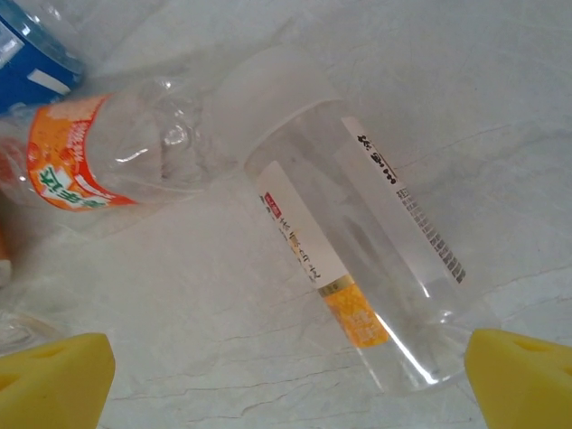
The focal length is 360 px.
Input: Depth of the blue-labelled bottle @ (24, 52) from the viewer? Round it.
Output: ~0.18 m
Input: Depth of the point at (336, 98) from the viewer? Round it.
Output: ~0.15 m
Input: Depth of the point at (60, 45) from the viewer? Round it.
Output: ~0.21 m
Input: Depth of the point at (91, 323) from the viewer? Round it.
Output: ~0.21 m
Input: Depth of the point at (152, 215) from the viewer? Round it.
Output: ~0.21 m
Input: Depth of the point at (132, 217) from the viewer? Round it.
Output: ~0.21 m
